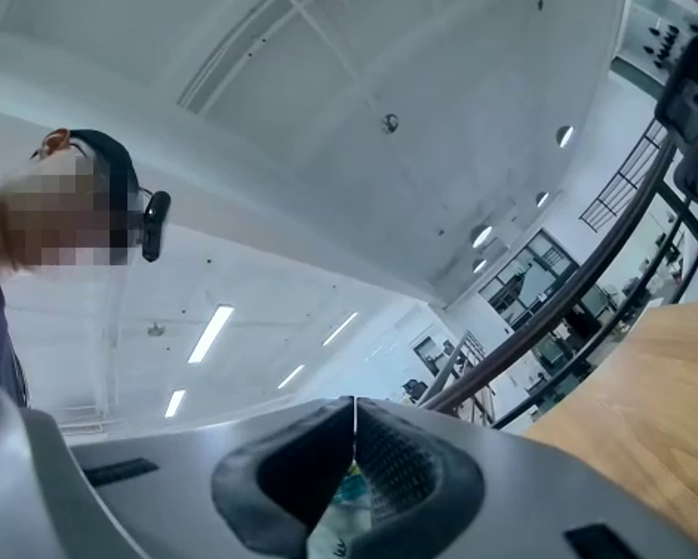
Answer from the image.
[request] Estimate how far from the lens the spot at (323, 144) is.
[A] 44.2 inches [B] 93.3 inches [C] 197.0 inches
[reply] [B] 93.3 inches
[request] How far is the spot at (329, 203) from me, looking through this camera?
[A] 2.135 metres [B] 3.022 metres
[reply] [B] 3.022 metres
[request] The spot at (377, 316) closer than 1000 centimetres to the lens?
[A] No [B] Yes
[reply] [B] Yes
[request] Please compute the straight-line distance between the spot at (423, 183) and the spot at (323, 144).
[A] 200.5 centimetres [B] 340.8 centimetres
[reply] [A] 200.5 centimetres
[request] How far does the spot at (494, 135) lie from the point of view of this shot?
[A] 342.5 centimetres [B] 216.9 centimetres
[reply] [A] 342.5 centimetres
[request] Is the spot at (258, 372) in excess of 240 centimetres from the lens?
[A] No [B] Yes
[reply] [B] Yes
